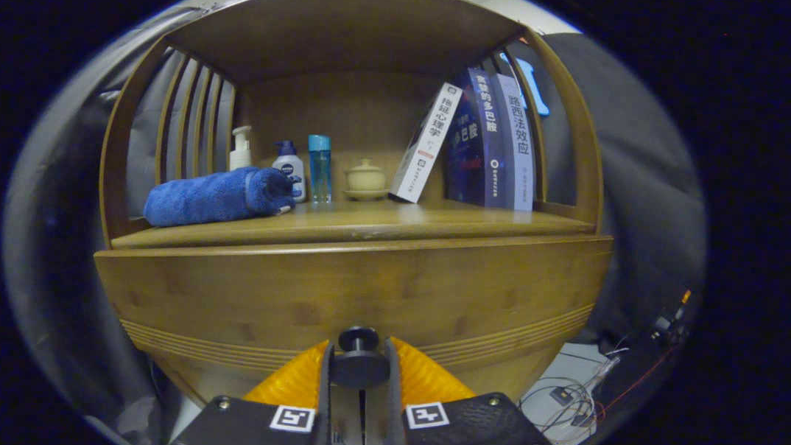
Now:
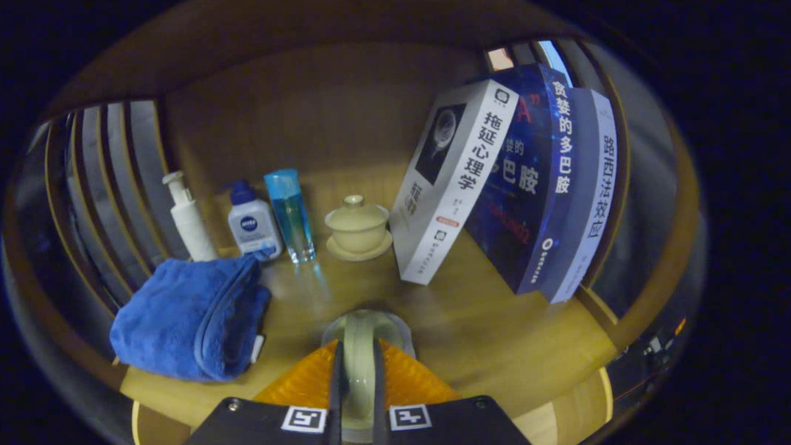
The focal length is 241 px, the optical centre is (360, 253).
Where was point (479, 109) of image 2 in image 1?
[438, 96]
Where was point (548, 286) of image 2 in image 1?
[508, 198]
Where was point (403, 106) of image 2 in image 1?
[402, 115]
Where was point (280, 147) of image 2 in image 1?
[317, 133]
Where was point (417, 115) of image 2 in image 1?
[411, 121]
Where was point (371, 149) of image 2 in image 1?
[379, 140]
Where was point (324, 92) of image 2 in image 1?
[352, 102]
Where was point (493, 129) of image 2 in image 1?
[447, 106]
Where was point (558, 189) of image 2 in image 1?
[489, 129]
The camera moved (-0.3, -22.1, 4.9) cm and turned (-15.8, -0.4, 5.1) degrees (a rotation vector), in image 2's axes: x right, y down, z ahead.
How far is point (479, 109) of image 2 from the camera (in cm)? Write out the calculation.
Match in image 1: (438, 96)
Lens distortion: too large to triangulate
Depth ≈ 14.6 cm
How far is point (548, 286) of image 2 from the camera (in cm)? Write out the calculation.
Match in image 1: (508, 198)
Lens distortion: too large to triangulate
Depth ≈ 19.8 cm
